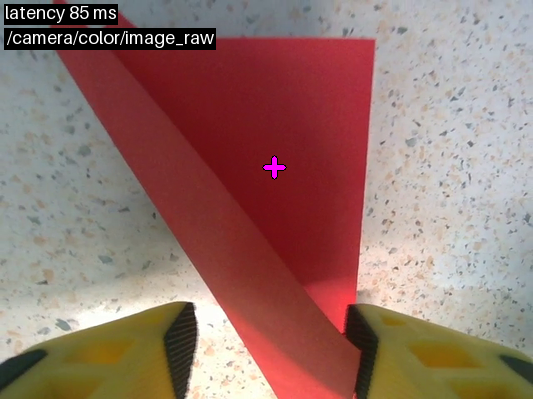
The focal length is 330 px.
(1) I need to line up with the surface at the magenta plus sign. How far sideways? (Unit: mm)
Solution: 1 mm to the right, approximately.
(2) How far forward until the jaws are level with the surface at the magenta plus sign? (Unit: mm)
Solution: 33 mm in the pointing direction.
